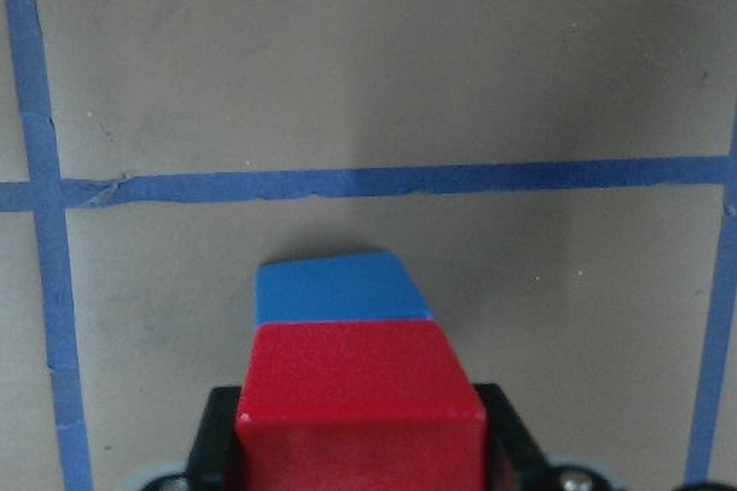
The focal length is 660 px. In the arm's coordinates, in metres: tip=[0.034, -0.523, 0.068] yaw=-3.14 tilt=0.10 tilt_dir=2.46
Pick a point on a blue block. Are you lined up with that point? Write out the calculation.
Blue block: pixel (363, 288)
Spot straight below the gripper: (353, 420)
Error right in the picture ≈ 0.009 m
Error up in the picture ≈ 0.019 m
Picture right, in the arm's axes = (cos(yaw), sin(yaw)) = (cos(-3.14), sin(-3.14)) = (-1.000, -0.002)
Picture up, in the arm's axes = (-sin(yaw), cos(yaw)) = (0.002, -1.000)
Move = error right * picture right + error up * picture up = 0.009 * (-1.000, -0.002) + 0.019 * (0.002, -1.000) = (-0.009, -0.019) m
Goal = tip + move = (0.034, -0.523) + (-0.009, -0.019) = (0.025, -0.542) m
Length of the move = sqrt((-0.009)^2 + (-0.019)^2) = 0.021 m
Lined up (within 0.02 m)? 0.021 >= 0.02, so no
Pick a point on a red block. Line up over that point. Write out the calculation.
Red block: pixel (360, 423)
Spot straight below the gripper: (353, 420)
Error right in the picture ≈ -0.002 m
Error up in the picture ≈ 0.013 m
Picture right, in the arm's axes = (cos(yaw), sin(yaw)) = (cos(-3.14), sin(-3.14)) = (-1.000, -0.002)
Picture up, in the arm's axes = (-sin(yaw), cos(yaw)) = (0.002, -1.000)
Move = error right * picture right + error up * picture up = -0.002 * (-1.000, -0.002) + 0.013 * (0.002, -1.000) = (0.002, -0.013) m
Goal = tip + move = (0.034, -0.523) + (0.002, -0.013) = (0.036, -0.536) m
Length of the move = sqrt(0.002^2 + (-0.013)^2) = 0.013 m
Lined up to begin with (within 0.02 m)? 0.013 < 0.02, so yes
